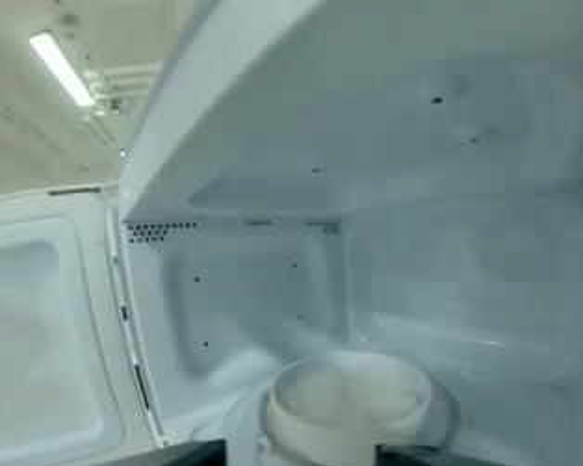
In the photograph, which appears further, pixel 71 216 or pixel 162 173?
pixel 71 216

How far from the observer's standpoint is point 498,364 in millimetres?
210

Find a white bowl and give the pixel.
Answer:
(344, 401)

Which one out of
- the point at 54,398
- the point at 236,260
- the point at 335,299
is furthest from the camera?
the point at 335,299

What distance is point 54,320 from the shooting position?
17.1cm

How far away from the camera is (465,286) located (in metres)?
0.26

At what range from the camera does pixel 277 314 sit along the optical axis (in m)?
0.30

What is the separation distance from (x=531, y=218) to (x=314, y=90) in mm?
246

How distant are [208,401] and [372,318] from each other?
0.737 feet

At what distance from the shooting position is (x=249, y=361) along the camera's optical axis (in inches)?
10.50

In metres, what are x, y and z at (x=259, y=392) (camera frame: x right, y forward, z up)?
(-0.032, 0.233, -0.148)

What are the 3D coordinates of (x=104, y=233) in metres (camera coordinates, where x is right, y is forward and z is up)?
(-0.143, 0.198, 0.006)

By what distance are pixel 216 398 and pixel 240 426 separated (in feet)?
0.17

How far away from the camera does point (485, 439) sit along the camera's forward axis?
132 mm

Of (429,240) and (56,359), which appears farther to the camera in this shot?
(429,240)

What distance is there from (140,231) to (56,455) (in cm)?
20.0

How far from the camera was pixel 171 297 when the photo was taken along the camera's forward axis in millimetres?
220

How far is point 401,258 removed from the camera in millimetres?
311
